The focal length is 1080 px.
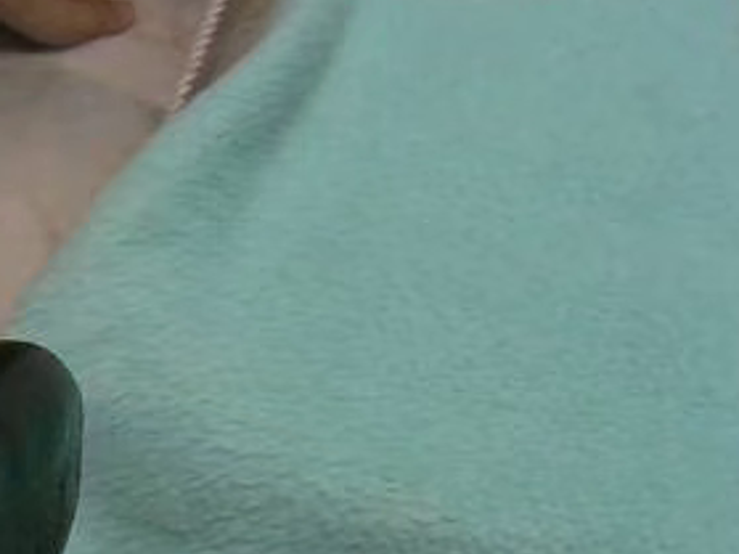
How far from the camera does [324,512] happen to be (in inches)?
7.94

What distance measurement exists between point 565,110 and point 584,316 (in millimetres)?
73

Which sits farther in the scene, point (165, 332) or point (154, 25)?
point (154, 25)

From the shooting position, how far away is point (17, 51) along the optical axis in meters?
0.895

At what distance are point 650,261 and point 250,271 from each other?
97 mm

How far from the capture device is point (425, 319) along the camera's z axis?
0.767 ft

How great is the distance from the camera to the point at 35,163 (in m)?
0.833

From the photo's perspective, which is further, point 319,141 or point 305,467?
point 319,141

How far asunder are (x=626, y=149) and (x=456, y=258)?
0.222 feet

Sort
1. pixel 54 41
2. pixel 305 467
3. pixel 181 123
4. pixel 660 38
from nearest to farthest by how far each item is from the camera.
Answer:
pixel 305 467
pixel 181 123
pixel 660 38
pixel 54 41

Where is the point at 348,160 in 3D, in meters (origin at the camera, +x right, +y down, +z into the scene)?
(-0.005, -0.028, 0.262)

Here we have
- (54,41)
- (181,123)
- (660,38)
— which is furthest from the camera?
(54,41)

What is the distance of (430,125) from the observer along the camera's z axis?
27.7cm

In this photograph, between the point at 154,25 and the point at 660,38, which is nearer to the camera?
the point at 660,38

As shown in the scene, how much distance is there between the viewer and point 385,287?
0.778 ft

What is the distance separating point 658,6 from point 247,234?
0.169m

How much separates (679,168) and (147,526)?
0.545 ft

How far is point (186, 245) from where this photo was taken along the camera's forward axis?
230 millimetres

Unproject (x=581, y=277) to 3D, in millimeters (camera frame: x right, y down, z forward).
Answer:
(49, 0, 252)

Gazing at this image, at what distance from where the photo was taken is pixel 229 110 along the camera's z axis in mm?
251

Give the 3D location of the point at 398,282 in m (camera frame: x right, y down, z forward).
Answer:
(0.007, 0.001, 0.239)

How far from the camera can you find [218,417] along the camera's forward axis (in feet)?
0.684

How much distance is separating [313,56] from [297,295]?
7.7 cm
